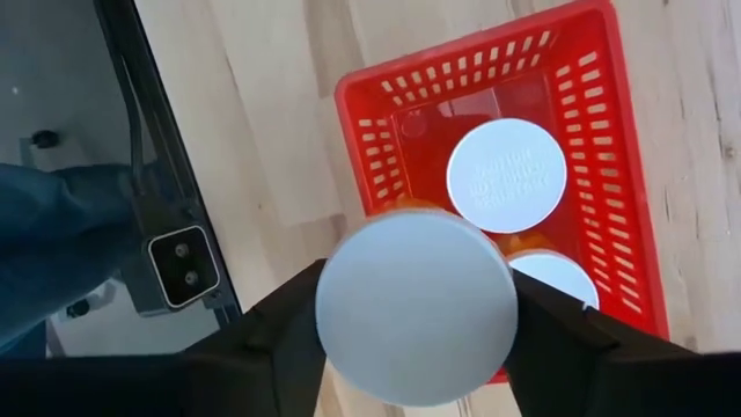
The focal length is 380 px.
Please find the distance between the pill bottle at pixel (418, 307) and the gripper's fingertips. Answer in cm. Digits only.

2.7

